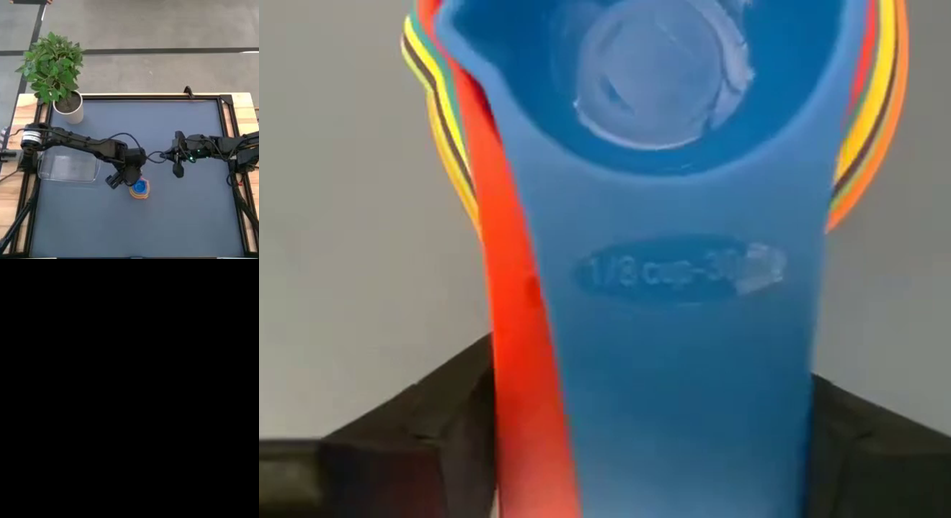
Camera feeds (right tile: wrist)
<question>ok so the stacked handles located at (679, 360) and the spot at (396, 315), which one is further away from the camera in this shot</question>
<answer>spot at (396, 315)</answer>
<question>Quick one: the spot at (501, 299) nearer the lens than the spot at (350, 381)?</question>
<answer>yes</answer>
<question>Find the depth of the spot at (445, 260). Measure in millimeters. A rough figure will do.</question>
<answer>134</answer>
<question>Tell me the distance between the camera and the spot at (630, 309). Measure in millimeters. A rough figure will do.</question>
<answer>75</answer>
<question>Which object, the spot at (327, 309) or the spot at (635, 226), has more distance to the camera?</question>
<answer>spot at (327, 309)</answer>
<question>Not the pixel distance, the real one: how far is the spot at (327, 309) from the stacked handles located at (679, 360) (millimeters)? A rough figure will do.</question>
<answer>112</answer>
<question>How far is the spot at (396, 315) located from the spot at (630, 309) (millimeters)? A rough figure will do.</question>
<answer>89</answer>
